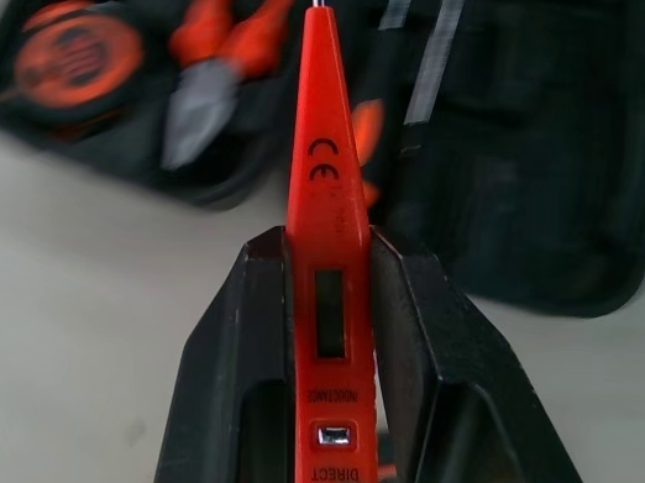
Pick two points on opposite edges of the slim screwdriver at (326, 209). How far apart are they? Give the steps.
Physical size ≈ 1.4 cm
Edges: (288, 211), (365, 208)
Size in pixels = √((365 − 288)² + (211 − 208)²) = 77 px
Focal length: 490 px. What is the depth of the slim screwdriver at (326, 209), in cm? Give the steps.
Distance from the camera = focal length × physical size / size in pixels = 490 × 1.4 / 77 = 8.9 cm
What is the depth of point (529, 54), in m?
0.207
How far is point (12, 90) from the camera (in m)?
0.204
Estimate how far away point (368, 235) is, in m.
0.092
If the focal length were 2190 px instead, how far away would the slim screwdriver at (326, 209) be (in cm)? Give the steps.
Distance from the camera = focal length × physical size / size in pixels = 2190 × 1.4 / 77 = 39.8 cm
